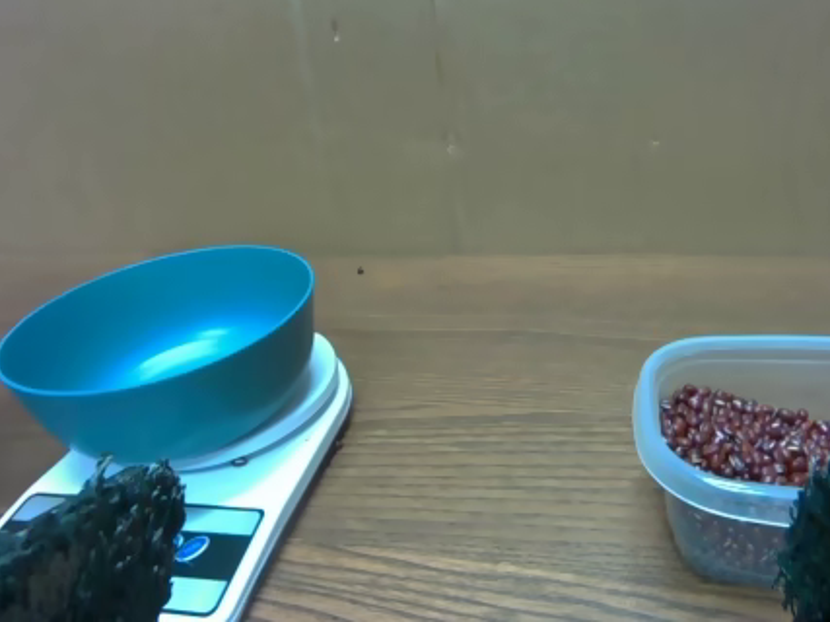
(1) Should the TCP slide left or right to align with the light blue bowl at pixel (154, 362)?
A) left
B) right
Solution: A
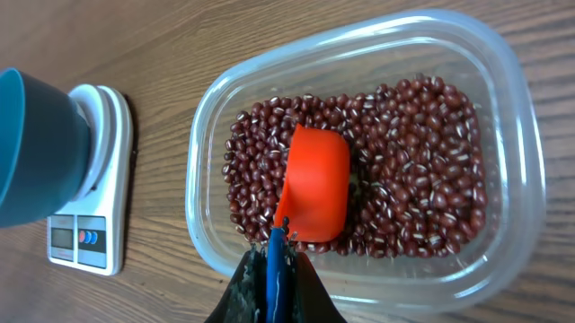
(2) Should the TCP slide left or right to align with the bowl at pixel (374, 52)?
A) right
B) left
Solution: A
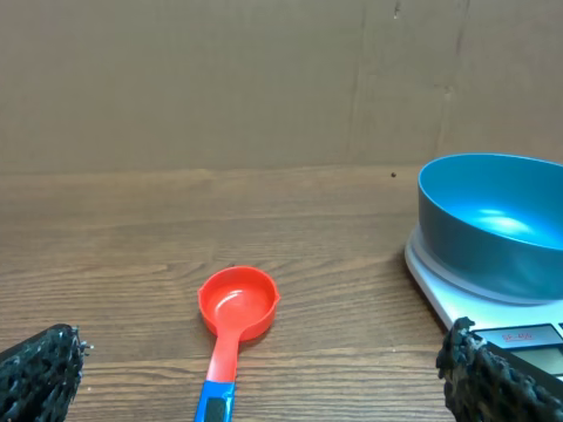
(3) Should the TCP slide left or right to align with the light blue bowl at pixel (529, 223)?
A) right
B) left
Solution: A
